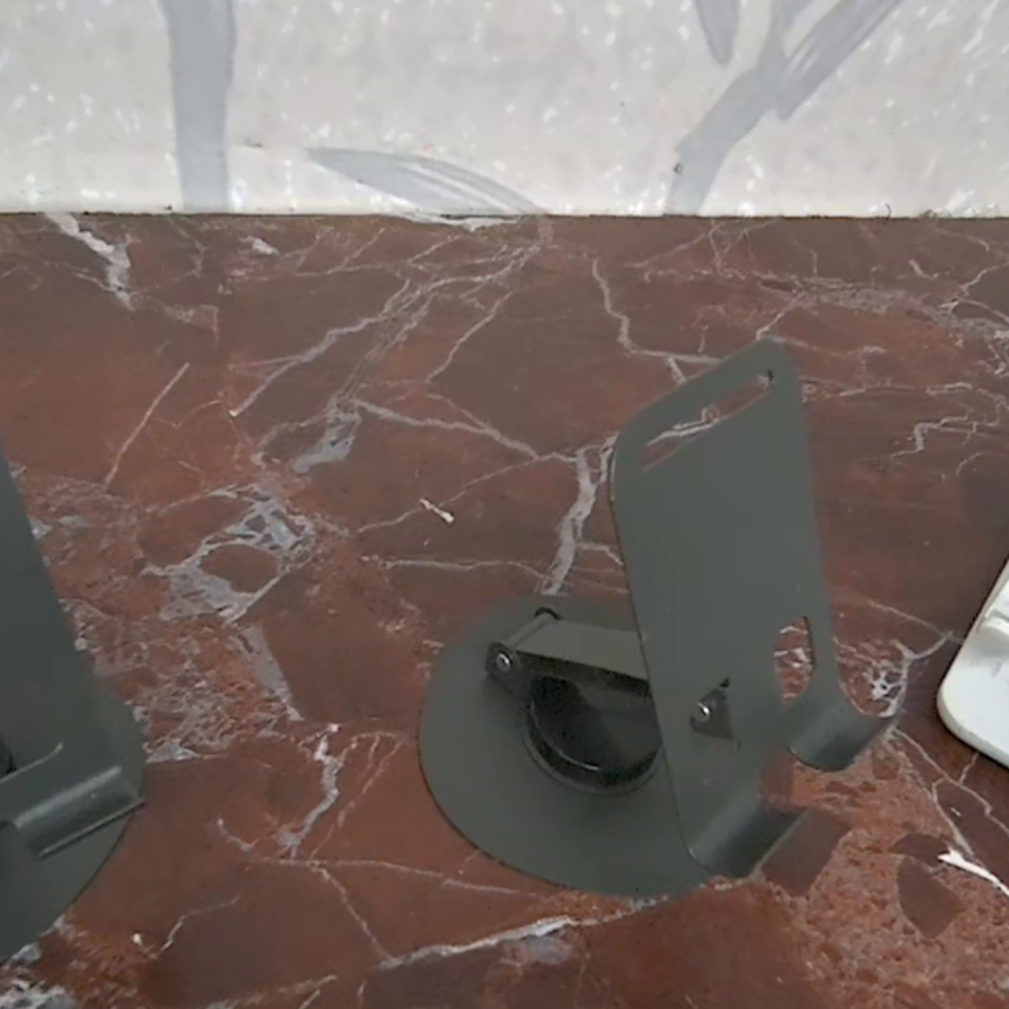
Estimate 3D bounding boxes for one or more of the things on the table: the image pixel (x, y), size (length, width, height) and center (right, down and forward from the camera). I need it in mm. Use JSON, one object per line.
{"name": "dark gray phone stand", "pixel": [588, 745], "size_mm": [91, 70, 91], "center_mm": [31, 26, 221]}

